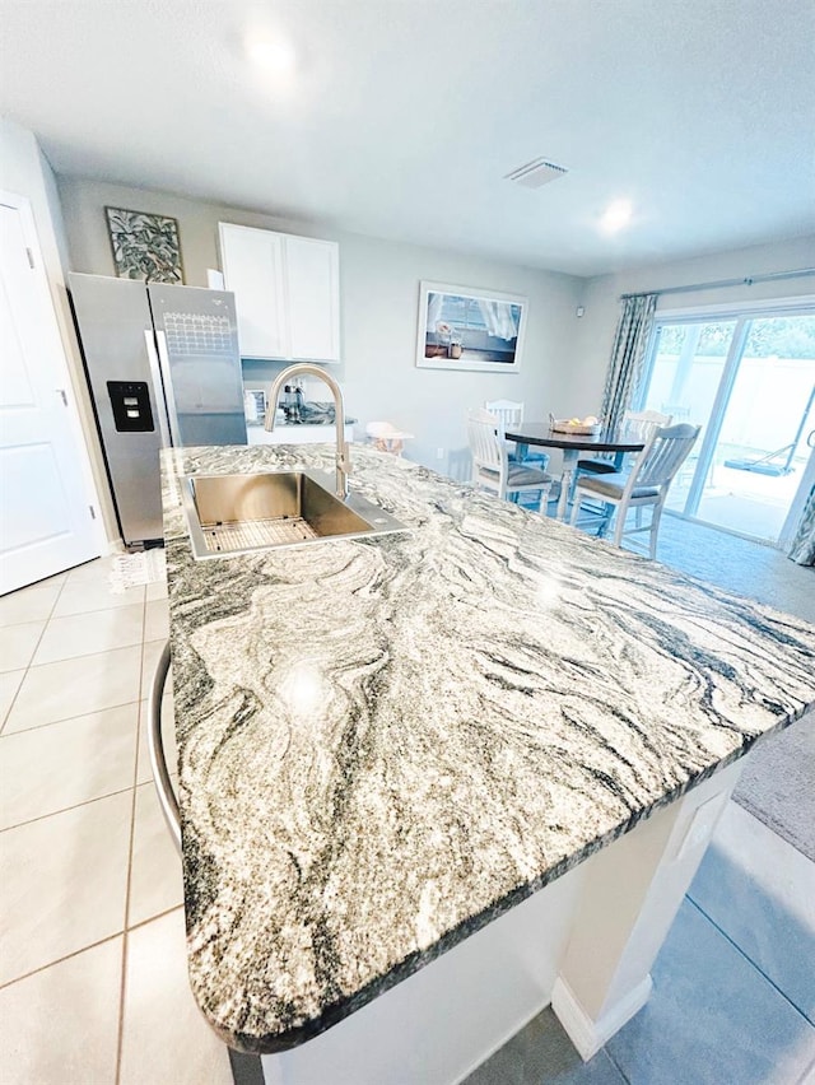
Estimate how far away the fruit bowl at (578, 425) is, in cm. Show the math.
Edge pixels: (549, 426), (600, 425)
Physical span ≈ 38.0 cm
Span in pixels = sqrt((600 - 549)^2 + (426 - 425)^2) = 51 px
Focal length ≈ 440 px
Distance = focal length * physical span / span in pixels = 440 * 38.0 / 51 = 327.8 cm
